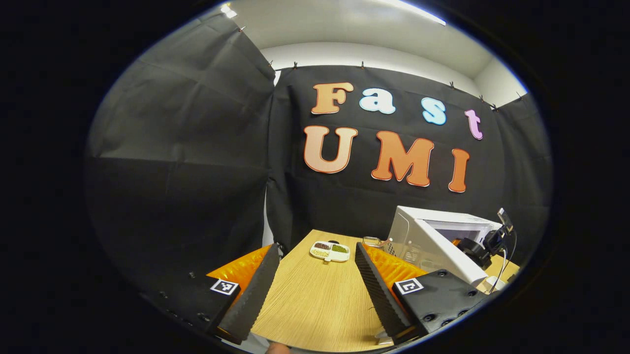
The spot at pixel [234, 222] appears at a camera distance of 71.2 centimeters.
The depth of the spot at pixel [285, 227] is 105.5 centimeters.
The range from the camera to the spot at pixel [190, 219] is 46.3 centimeters.
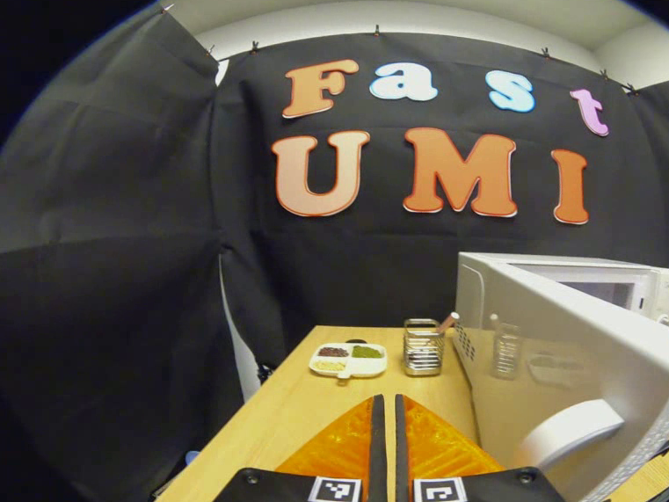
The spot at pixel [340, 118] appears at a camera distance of 85.5 centimeters.
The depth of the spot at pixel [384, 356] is 55.7 centimeters.
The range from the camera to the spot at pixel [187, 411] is 61.4 centimeters.
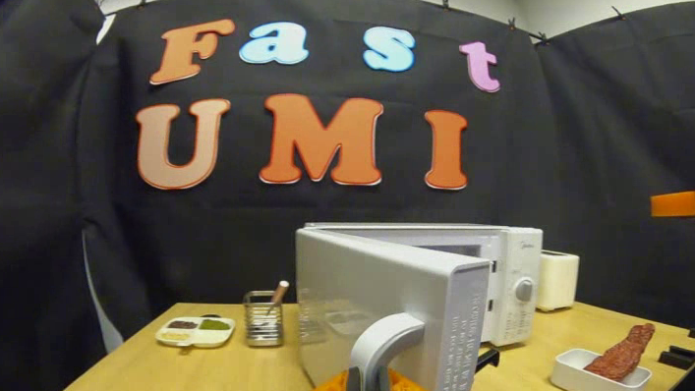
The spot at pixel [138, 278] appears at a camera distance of 89.6 centimeters.
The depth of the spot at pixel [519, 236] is 45.9 centimeters.
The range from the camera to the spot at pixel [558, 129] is 119.9 centimeters.
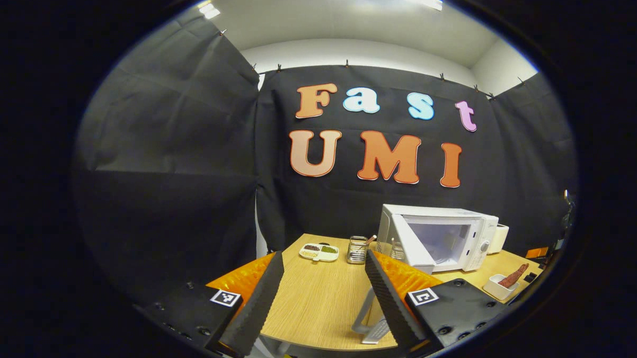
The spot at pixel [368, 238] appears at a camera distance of 92.2 centimeters.
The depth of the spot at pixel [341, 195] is 95.8 centimeters.
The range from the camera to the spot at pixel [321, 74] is 104.4 centimeters.
